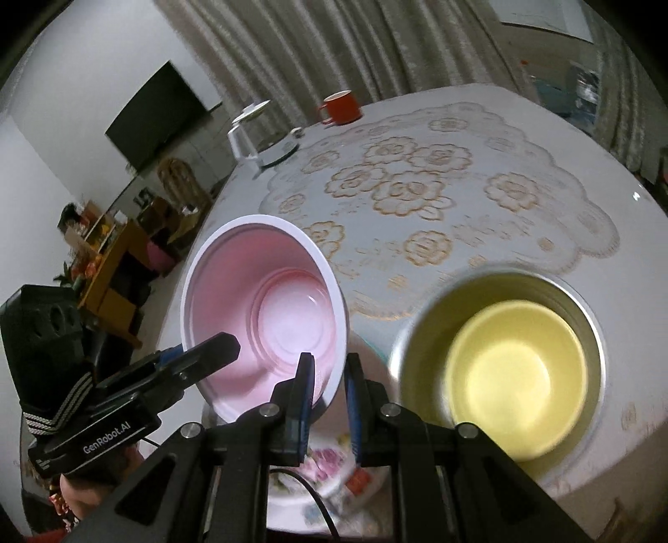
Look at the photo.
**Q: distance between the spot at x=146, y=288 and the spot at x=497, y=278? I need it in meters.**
About 3.295 meters

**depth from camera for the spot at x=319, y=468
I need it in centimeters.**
About 17.7 centimeters

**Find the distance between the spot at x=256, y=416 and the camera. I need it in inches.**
About 2.9 inches

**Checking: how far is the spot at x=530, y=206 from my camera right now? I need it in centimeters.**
About 24.2 centimeters

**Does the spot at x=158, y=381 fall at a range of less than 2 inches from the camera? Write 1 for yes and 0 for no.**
0

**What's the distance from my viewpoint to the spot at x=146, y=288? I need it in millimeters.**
About 2521 millimeters

